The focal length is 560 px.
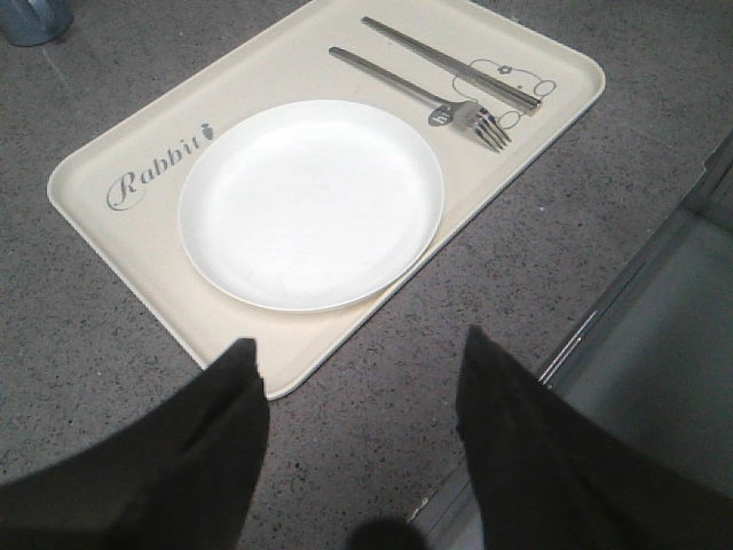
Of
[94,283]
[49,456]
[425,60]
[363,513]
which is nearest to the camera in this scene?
[363,513]

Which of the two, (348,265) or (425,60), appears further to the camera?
(425,60)

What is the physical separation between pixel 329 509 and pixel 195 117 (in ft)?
1.056

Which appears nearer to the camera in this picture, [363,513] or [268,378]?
[363,513]

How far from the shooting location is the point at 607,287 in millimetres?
355

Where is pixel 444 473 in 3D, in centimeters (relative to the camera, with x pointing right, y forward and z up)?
(4.1, 30.1, -11.9)

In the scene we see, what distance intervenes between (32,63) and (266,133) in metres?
0.263

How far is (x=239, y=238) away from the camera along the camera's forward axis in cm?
39.0

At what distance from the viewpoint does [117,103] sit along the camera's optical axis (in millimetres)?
485

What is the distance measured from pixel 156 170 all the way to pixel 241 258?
115 mm

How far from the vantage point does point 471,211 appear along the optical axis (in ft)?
1.267

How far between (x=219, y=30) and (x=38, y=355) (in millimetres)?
332

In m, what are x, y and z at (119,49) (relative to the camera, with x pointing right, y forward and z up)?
(-0.231, 0.528, 0.186)

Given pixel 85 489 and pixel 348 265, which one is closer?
pixel 85 489

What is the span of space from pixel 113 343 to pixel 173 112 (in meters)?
0.205

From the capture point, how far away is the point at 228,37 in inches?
20.73

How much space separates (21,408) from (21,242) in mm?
129

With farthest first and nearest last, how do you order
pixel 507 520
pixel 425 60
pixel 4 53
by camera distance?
1. pixel 4 53
2. pixel 425 60
3. pixel 507 520

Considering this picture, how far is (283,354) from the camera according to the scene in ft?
1.129

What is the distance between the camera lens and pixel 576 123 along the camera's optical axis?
1.417ft

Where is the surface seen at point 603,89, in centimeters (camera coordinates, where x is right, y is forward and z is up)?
(18.2, 43.8, 12.4)

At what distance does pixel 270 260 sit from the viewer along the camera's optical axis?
0.379m

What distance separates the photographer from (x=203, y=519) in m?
0.082
